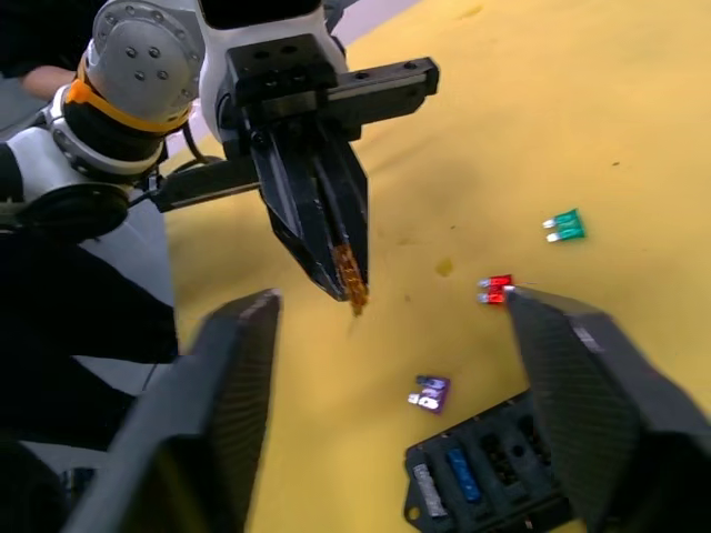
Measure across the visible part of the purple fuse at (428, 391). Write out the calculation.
True size ≈ 1.6 cm
Edges: (423, 408), (434, 377)
Apparent size = √((434 − 423)² + (408 − 377)²) = 33 px
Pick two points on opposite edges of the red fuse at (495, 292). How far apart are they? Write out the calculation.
True size ≈ 1.6 cm
Edges: (495, 275), (495, 303)
Apparent size = 303 − 275 = 28 px
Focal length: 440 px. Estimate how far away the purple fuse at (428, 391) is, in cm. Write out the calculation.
Distance from the camera = focal length × true size / apparent size = 440 × 1.6 / 33 = 21.3 cm
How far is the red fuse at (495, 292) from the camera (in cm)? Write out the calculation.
Distance from the camera = focal length × true size / apparent size = 440 × 1.6 / 28 = 25.1 cm
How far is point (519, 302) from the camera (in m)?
0.100
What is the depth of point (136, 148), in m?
0.271
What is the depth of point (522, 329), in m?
0.100
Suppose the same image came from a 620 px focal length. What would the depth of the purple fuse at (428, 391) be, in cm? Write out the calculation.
Distance from the camera = focal length × true size / apparent size = 620 × 1.6 / 33 = 30.1 cm
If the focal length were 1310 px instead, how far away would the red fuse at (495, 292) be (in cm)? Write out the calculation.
Distance from the camera = focal length × true size / apparent size = 1310 × 1.6 / 28 = 74.9 cm
